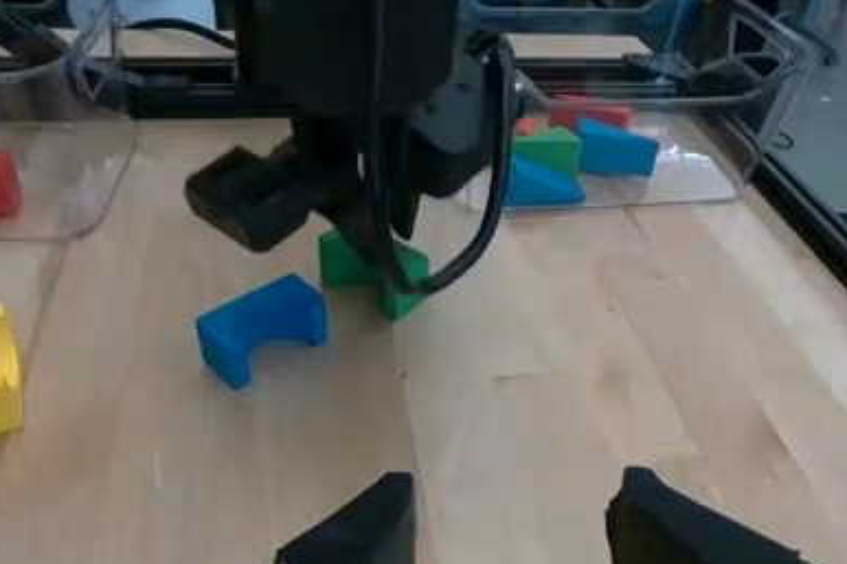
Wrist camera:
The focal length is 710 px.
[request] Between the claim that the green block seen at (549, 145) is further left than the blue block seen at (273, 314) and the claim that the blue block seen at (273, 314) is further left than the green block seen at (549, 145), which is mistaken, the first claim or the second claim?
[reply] the first claim
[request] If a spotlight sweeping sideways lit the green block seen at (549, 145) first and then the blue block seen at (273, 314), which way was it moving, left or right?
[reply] left
